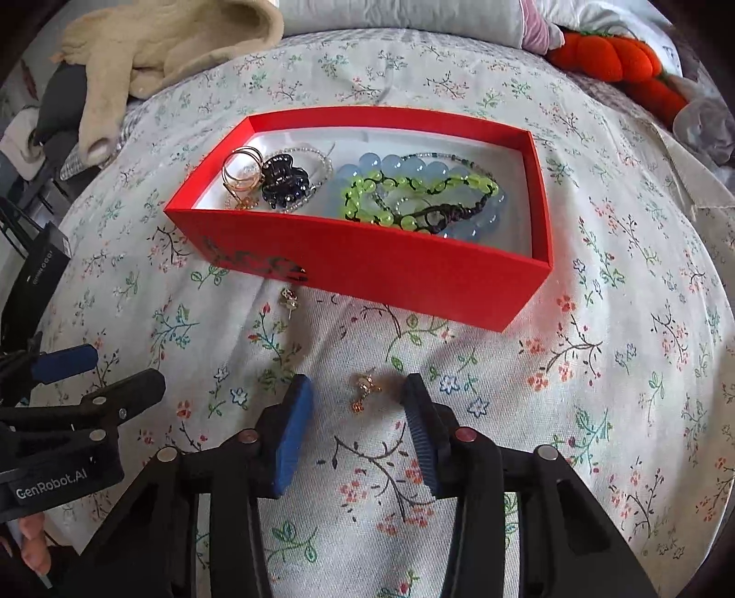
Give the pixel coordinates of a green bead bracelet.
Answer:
[368,193]

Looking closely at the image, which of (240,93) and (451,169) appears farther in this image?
(240,93)

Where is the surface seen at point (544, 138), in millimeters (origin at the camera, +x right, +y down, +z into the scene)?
(183, -170, 196)

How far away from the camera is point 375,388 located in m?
0.120

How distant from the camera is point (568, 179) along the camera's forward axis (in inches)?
6.39

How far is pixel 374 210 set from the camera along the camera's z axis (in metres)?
0.112

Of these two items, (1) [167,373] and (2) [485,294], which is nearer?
(2) [485,294]

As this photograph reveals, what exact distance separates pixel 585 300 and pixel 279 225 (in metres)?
0.163

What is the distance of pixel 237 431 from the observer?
123 millimetres

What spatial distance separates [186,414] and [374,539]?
4.50 inches

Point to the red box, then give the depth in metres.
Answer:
(368, 267), 0.113 metres

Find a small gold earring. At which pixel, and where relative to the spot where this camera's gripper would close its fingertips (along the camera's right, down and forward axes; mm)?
(364,390), offset (1, -2, -10)

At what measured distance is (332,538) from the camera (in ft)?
0.291

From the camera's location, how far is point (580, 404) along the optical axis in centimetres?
10.3

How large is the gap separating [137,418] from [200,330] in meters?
0.072

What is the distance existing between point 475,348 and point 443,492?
7.5 centimetres

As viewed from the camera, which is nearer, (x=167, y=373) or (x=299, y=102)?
(x=167, y=373)

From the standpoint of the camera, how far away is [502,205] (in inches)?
4.19

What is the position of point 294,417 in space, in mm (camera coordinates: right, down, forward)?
(-22, 37, 90)

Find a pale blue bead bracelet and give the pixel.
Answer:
[368, 166]

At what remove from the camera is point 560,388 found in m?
0.108
